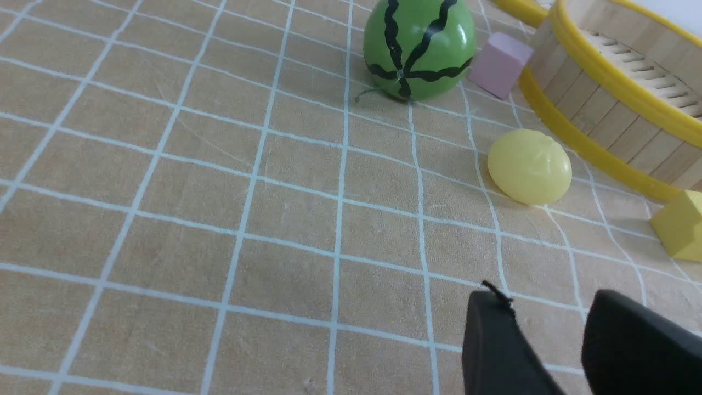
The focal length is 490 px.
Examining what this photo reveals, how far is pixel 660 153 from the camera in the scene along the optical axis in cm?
37.2

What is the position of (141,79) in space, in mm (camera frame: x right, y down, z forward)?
(-121, -71, 283)

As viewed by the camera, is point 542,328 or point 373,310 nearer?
point 373,310

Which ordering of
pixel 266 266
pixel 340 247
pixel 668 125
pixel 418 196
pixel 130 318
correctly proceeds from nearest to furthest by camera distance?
pixel 130 318 → pixel 266 266 → pixel 340 247 → pixel 418 196 → pixel 668 125

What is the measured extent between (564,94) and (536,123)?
0.031 metres

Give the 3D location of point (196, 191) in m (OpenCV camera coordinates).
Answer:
(-0.078, -0.006, 0.245)

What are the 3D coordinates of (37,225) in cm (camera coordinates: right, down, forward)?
(-13.1, 0.9, 20.5)

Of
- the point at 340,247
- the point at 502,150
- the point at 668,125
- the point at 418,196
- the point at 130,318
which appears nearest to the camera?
the point at 130,318

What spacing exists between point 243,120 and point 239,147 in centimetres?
2.4

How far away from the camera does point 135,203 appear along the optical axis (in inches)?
9.00

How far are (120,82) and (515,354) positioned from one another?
0.262 metres

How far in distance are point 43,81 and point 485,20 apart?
0.412m

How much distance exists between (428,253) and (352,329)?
69mm

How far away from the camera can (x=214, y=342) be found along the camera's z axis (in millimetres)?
198

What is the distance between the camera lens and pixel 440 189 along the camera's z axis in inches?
12.17

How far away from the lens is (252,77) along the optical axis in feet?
1.049

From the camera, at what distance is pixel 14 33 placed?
0.898 feet

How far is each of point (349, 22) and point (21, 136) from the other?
0.266m

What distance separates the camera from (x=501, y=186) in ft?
1.066

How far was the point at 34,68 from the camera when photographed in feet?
0.860

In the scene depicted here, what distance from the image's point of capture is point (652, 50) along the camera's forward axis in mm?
519

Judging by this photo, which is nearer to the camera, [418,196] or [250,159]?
[250,159]

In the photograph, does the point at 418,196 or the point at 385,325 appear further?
the point at 418,196
